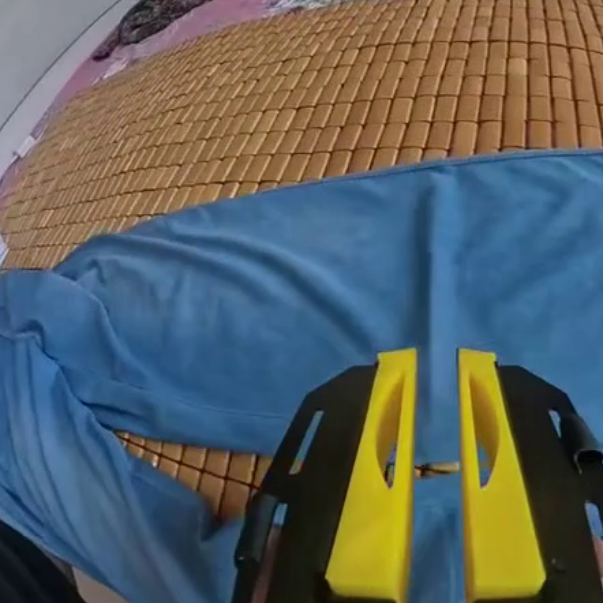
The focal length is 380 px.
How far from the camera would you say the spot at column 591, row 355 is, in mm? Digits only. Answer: 163
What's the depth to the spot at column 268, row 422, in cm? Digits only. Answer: 23.5
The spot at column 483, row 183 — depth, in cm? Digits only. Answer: 24.1
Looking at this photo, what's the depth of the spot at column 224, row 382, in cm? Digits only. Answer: 26.3
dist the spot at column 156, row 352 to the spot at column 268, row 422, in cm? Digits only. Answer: 12.2
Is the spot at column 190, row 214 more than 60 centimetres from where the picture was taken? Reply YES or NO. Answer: NO
